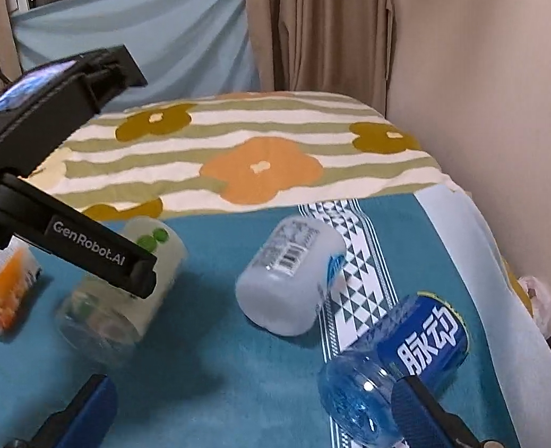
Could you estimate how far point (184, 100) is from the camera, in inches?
44 in
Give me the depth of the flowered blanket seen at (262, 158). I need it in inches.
31 in
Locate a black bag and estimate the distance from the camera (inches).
black bag not visible
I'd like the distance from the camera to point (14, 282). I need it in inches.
9 in
